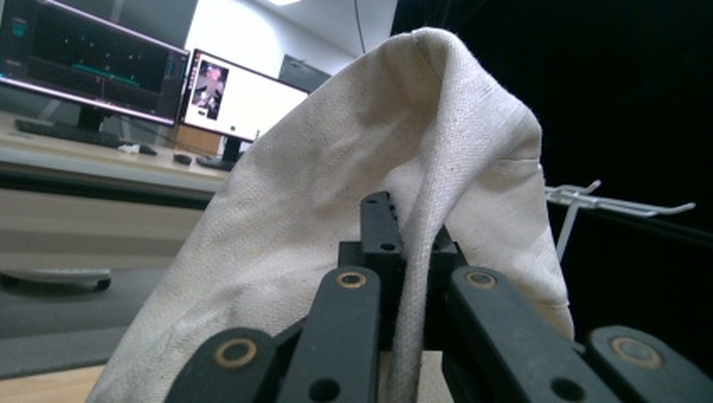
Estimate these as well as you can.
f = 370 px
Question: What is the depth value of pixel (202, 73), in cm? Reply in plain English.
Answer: Approximately 170.1 centimeters.

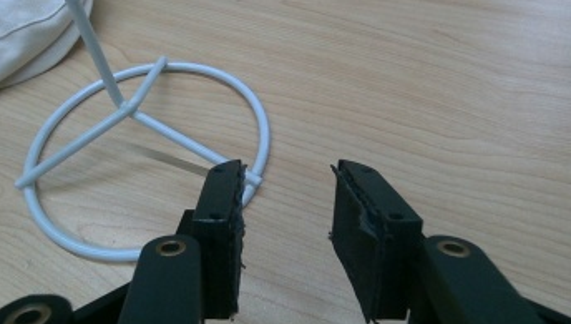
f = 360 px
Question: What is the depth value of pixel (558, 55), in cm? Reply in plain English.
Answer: Approximately 24.2 centimeters.

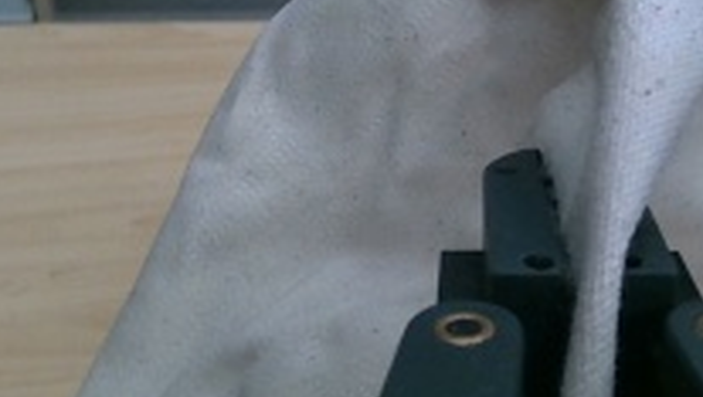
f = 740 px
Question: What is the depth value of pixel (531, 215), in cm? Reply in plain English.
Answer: Approximately 9.0 centimeters.

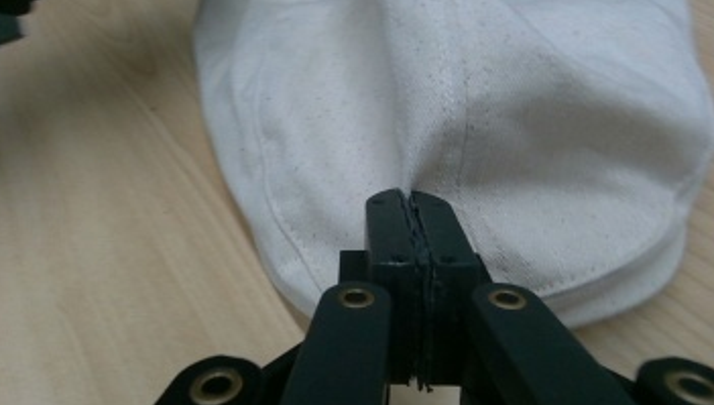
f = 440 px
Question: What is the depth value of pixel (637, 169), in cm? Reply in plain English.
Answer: Approximately 11.9 centimeters.

